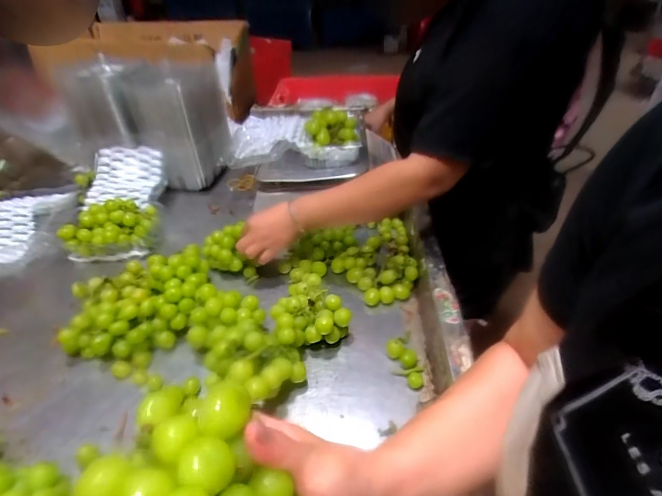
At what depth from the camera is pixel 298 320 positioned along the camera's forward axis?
584 mm

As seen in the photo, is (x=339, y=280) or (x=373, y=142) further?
(x=373, y=142)

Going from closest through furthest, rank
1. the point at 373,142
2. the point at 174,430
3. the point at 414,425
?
the point at 174,430 < the point at 414,425 < the point at 373,142

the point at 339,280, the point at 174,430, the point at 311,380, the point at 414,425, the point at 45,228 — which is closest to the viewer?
the point at 174,430

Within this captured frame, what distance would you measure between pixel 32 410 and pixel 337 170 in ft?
2.139

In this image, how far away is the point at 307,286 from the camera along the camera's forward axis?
628mm

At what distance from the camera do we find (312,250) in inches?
29.31

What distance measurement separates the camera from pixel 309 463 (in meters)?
0.226

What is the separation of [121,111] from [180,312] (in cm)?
46.0

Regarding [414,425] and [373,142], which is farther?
[373,142]

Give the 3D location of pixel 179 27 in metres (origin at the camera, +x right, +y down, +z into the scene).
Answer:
(-0.490, -0.711, 1.254)

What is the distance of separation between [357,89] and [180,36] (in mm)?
646

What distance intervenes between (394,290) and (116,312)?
45.8cm

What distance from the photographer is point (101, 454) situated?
1.547 feet

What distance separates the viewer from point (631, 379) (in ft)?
0.589

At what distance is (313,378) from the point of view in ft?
1.845

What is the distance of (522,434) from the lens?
0.225 m

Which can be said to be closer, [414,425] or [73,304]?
[414,425]

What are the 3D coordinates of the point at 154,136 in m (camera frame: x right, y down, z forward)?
(-0.378, -0.239, 0.833)

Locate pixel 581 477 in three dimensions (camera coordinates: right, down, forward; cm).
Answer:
(11.8, 10.8, 18.4)

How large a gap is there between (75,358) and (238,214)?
0.420 meters

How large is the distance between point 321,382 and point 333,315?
0.098 metres

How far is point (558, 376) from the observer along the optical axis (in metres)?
0.206
